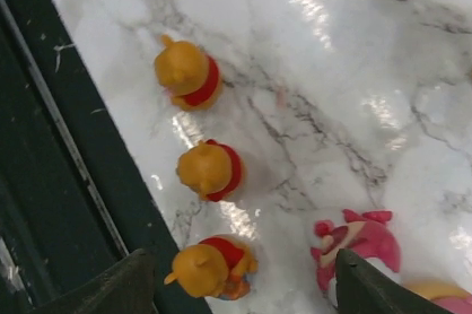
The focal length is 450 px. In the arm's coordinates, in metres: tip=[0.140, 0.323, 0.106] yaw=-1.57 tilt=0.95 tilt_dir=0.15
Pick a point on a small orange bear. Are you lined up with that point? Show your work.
Small orange bear: at (211, 171)
Where the gripper would land, going straight down: (285, 248)
Error right in the picture ≈ -0.027 m
Error up in the picture ≈ 0.037 m
Picture right, in the arm's axes = (cos(yaw), sin(yaw)) = (cos(-1.57), sin(-1.57)) = (0.001, -1.000)
Picture up, in the arm's axes = (-sin(yaw), cos(yaw)) = (1.000, 0.001)
Move = error right × picture right + error up × picture up = -0.027 × (0.001, -1.000) + 0.037 × (1.000, 0.001) = (0.037, 0.027) m
Goal = tip + move = (0.140, 0.323) + (0.037, 0.027) = (0.177, 0.350) m
Length of the move = √(0.037² + 0.027²) = 0.046 m
Lined up (within 0.02 m)? 0.046 ≥ 0.02, so no
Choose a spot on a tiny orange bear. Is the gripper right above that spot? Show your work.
Tiny orange bear: at (189, 72)
Where the gripper would land, going straight down: (285, 248)
Error right in the picture ≈ -0.039 m
Error up in the picture ≈ 0.085 m
Picture right, in the arm's axes = (cos(yaw), sin(yaw)) = (cos(-1.57), sin(-1.57)) = (0.001, -1.000)
Picture up, in the arm's axes = (-sin(yaw), cos(yaw)) = (1.000, 0.001)
Move = error right × picture right + error up × picture up = -0.039 × (0.001, -1.000) + 0.085 × (1.000, 0.001) = (0.085, 0.039) m
Goal = tip + move = (0.140, 0.323) + (0.085, 0.039) = (0.225, 0.362) m
Length of the move = √(0.085² + 0.039²) = 0.094 m
Lined up (within 0.02 m)? 0.094 ≥ 0.02, so no
